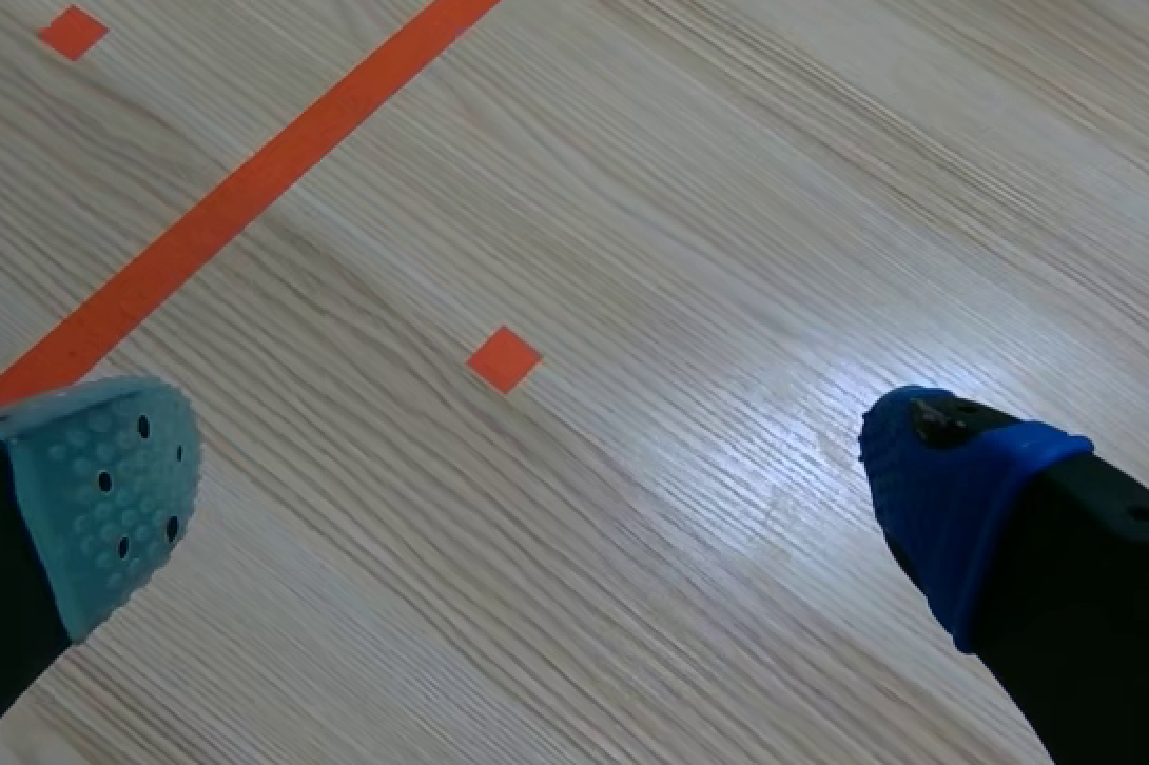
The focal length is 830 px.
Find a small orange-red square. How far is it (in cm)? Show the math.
Pixel: (507, 357)
Edges: (486, 380), (522, 339)
Size in pixels = sqrt((522 - 486)^2 + (380 - 339)^2) = 55 px
True size ≈ 2.0 cm
Depth = focal length * true size / size in pixels = 830 * 2.0 / 55 = 30.2 cm
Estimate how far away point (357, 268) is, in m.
0.30
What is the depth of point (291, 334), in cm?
29.2
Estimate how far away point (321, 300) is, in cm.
29.8
